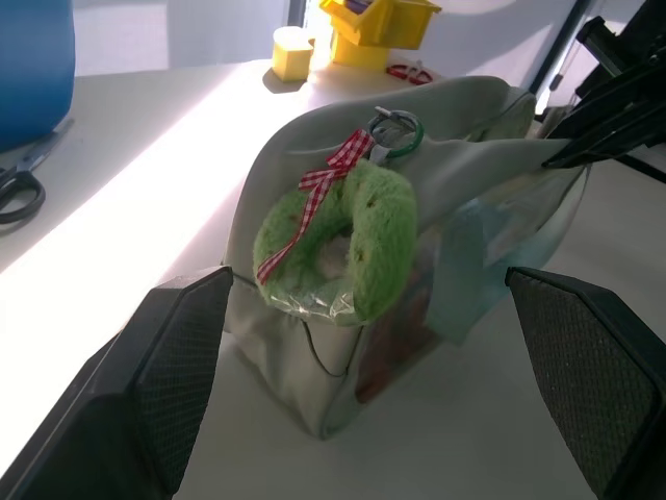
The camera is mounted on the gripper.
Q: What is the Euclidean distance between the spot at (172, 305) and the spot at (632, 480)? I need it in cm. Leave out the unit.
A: 8
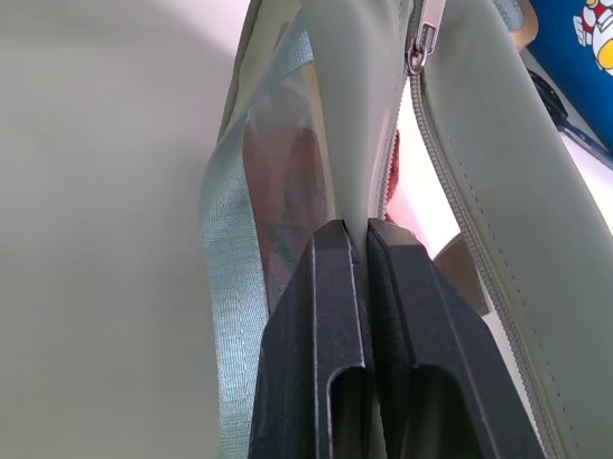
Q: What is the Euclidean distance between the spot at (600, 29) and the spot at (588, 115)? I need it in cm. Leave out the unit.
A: 8
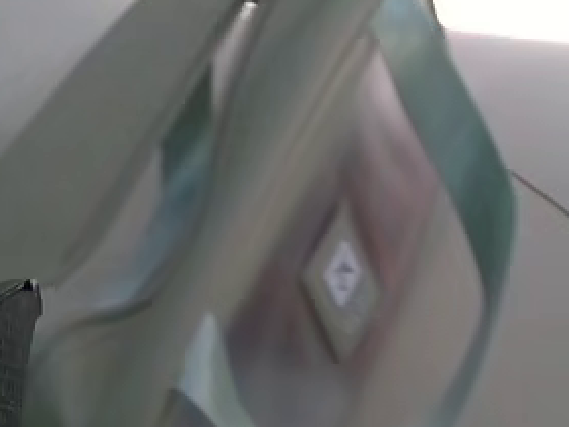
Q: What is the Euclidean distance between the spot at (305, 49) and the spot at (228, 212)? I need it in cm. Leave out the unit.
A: 6
